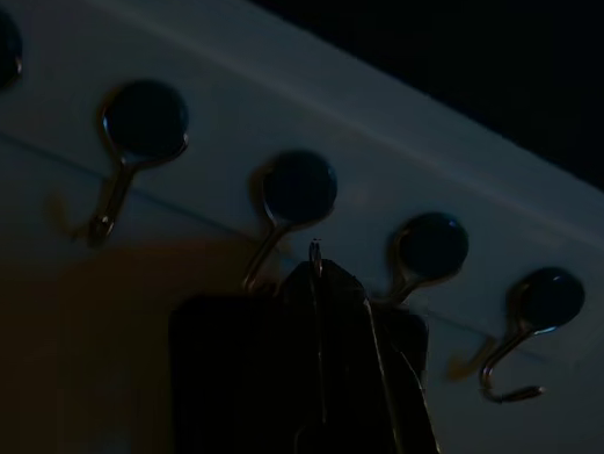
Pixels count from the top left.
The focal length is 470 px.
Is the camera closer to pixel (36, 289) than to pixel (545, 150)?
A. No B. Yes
B
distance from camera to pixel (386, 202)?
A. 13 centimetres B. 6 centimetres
A
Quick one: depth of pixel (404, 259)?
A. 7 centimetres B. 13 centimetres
B
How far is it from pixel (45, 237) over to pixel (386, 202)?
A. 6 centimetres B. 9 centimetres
B
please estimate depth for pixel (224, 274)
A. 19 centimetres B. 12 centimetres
B
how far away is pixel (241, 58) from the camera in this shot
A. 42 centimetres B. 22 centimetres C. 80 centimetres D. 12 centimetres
D
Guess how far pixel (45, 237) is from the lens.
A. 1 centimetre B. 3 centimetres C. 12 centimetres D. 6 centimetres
C
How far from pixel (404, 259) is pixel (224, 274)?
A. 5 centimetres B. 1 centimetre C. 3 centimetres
A
